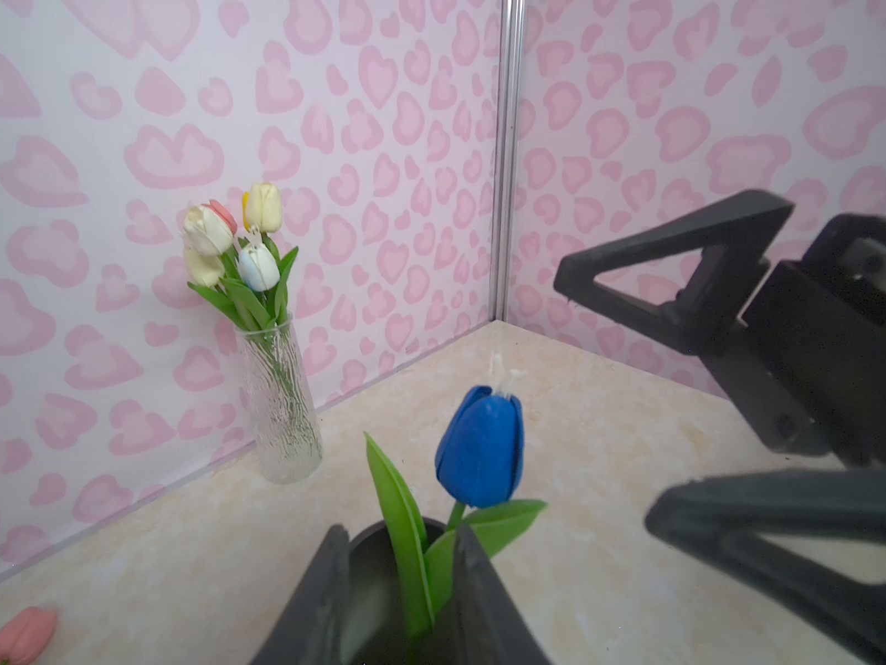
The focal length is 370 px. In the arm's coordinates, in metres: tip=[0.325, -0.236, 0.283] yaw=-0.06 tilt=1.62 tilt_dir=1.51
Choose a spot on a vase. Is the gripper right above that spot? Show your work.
Vase: at (272, 363)
Going straight down, the gripper lands: below the image
Offset right in the image ≈ -0.143 m
Offset up in the image ≈ 0.310 m
Image right, in the arm's axes = (cos(yaw), sin(yaw)) = (cos(-0.06), sin(-0.06)) = (0.998, -0.060)
Image up, in the arm's axes = (-sin(yaw), cos(yaw)) = (0.060, 0.998)
Move = offset right * image right + offset up * image up = -0.143 * (0.998, -0.060) + 0.310 * (0.060, 0.998) = (-0.124, 0.318) m
New position = tip + move = (0.325, -0.236) + (-0.124, 0.318) = (0.201, 0.082) m
Length of the move = sqrt((-0.124)^2 + 0.318^2) = 0.341 m
Lined up (within 0.02 m)? 0.341 >= 0.02, so no
